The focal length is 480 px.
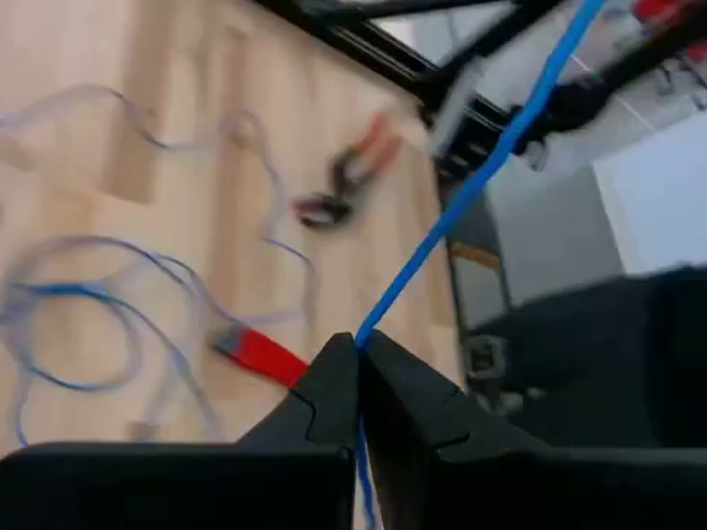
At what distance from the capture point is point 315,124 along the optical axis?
583 millimetres

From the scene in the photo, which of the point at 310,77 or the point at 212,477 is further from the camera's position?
the point at 310,77

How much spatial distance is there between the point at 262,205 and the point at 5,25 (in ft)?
0.868

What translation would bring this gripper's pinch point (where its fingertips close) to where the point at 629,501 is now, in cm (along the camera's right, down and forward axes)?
(2.0, -0.2, -7.3)

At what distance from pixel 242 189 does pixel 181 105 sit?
0.101 m

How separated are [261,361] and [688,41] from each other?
776mm

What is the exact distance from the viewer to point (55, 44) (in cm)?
39.2

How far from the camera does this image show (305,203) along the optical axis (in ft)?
1.704

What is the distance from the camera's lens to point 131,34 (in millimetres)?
447

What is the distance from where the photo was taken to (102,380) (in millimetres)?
335

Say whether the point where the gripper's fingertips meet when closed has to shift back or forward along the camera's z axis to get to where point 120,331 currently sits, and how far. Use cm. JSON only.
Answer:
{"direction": "forward", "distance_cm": 24.4}

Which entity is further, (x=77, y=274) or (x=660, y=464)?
(x=77, y=274)

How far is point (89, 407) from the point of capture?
32.3cm

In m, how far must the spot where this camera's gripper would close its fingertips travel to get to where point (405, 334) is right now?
0.463

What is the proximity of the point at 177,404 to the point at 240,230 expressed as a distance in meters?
0.174

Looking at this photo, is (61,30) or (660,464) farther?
(61,30)

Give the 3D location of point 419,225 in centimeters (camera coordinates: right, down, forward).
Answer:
(8.7, -5.3, 65.3)

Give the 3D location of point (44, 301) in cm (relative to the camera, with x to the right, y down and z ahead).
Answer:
(-22.3, 2.6, 32.6)

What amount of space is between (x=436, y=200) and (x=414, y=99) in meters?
0.177

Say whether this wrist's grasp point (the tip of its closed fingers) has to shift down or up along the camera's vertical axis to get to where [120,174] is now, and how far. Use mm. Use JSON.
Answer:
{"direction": "up", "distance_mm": 98}

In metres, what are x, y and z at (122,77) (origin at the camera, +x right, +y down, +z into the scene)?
(-0.214, -0.175, 0.426)

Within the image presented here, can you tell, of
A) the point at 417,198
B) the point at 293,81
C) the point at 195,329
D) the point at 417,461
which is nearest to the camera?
the point at 417,461

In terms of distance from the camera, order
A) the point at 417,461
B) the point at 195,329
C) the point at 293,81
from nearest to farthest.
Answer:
the point at 417,461, the point at 195,329, the point at 293,81

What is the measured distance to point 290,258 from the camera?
0.489m

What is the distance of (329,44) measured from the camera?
2.147 feet

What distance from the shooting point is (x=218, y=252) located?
43.4cm

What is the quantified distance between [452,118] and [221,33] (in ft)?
1.183
